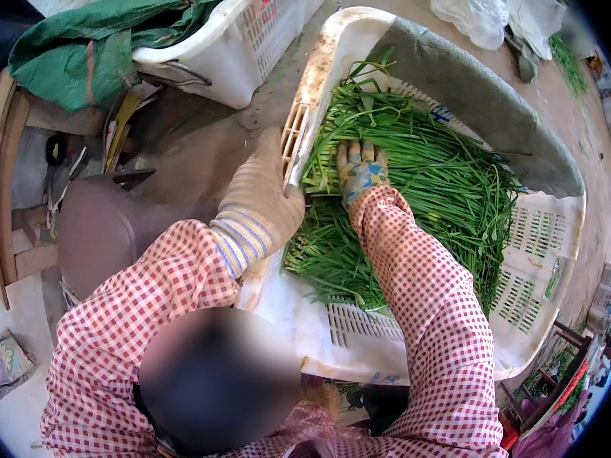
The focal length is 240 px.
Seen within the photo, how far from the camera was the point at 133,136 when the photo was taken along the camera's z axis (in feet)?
1.83

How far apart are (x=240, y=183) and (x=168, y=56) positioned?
0.21 m

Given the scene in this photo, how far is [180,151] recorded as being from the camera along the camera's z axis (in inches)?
22.54

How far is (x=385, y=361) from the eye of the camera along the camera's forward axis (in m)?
0.29

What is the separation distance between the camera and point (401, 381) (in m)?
0.27

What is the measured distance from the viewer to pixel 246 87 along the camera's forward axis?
46.5 centimetres

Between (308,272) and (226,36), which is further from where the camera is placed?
(308,272)

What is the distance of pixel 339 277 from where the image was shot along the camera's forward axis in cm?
46.4

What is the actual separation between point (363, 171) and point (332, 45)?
207 millimetres

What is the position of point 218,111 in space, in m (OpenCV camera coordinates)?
(-0.232, -0.322, 0.551)

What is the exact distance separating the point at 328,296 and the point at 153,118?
2.318ft

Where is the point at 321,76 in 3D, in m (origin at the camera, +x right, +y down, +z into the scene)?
(0.020, -0.161, 0.210)

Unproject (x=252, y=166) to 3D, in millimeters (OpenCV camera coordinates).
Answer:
(-47, -56, 203)

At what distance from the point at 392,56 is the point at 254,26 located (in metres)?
0.24

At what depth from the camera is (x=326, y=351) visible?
287 millimetres

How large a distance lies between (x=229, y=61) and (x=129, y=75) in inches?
6.99

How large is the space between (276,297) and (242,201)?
0.23m

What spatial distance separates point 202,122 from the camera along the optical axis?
0.56 metres

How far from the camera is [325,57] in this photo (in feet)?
0.67
